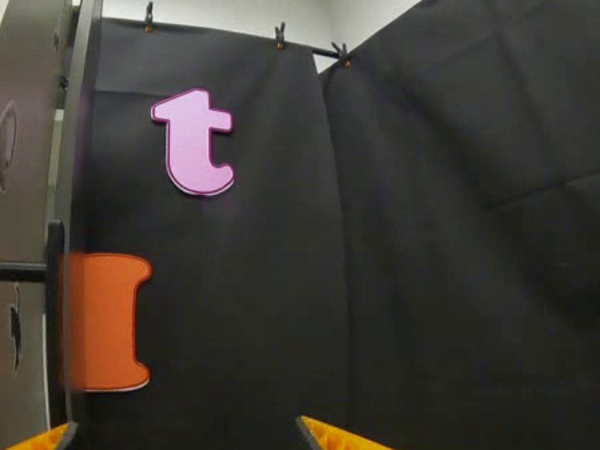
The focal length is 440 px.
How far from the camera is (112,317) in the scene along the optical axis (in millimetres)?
799

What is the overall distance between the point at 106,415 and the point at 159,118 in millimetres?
785

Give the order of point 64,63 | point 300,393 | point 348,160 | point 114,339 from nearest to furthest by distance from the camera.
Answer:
point 64,63
point 114,339
point 300,393
point 348,160

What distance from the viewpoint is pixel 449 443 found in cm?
74.9

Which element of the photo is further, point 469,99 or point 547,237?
point 469,99

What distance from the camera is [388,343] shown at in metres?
0.973

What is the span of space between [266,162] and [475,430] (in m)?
0.854

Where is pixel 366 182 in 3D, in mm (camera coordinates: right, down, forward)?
(180, -125, 1120)

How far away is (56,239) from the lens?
15.6 centimetres

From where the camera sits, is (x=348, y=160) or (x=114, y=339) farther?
(x=348, y=160)

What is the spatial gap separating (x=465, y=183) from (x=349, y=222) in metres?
0.382

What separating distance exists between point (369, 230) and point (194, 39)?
759 millimetres

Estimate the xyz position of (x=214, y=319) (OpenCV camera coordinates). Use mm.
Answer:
(-182, 239, 912)

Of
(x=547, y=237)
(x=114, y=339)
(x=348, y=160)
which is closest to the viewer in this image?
(x=547, y=237)

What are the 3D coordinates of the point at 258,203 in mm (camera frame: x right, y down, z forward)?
(-99, -58, 1033)

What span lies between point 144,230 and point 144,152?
209 mm

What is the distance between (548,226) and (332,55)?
36.79 inches

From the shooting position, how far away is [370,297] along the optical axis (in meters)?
1.050

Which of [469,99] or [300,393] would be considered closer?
[469,99]

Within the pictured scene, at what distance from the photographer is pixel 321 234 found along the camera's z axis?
1.089 metres

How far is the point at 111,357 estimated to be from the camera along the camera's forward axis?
30.64 inches

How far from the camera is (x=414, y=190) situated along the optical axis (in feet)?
3.204

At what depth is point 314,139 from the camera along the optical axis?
1159 mm
